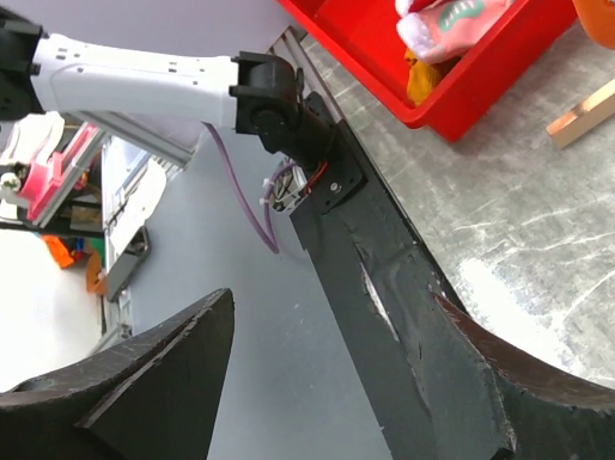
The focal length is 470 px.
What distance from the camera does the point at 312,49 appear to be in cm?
72.9

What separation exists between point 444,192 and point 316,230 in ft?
0.55

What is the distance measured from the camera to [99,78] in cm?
47.1

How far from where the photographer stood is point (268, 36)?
808 millimetres

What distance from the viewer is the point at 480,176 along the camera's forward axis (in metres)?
0.44

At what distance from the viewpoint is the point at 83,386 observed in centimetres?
7.6

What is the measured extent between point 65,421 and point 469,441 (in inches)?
2.69

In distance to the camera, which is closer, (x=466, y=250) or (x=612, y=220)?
(x=612, y=220)

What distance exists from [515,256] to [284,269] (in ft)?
0.94

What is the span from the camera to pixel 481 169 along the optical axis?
17.40 inches

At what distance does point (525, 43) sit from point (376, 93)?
0.14 m

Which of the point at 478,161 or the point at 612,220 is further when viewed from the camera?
the point at 478,161

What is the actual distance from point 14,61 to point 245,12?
414mm

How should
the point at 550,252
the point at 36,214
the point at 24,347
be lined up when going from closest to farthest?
the point at 550,252 → the point at 36,214 → the point at 24,347

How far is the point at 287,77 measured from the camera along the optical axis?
0.52 meters

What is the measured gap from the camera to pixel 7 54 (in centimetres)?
44.7

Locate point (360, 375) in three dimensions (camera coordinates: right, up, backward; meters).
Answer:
(0.052, -0.142, -0.451)

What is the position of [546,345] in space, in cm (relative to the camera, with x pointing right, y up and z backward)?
(18.3, -8.9, -34.5)

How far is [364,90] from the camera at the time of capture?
60.8 centimetres

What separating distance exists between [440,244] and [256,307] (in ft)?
0.86

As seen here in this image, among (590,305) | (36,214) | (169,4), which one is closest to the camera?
(590,305)

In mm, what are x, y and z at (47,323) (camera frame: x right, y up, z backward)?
(-1305, -470, -2430)

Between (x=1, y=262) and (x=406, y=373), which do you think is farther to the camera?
(x=1, y=262)
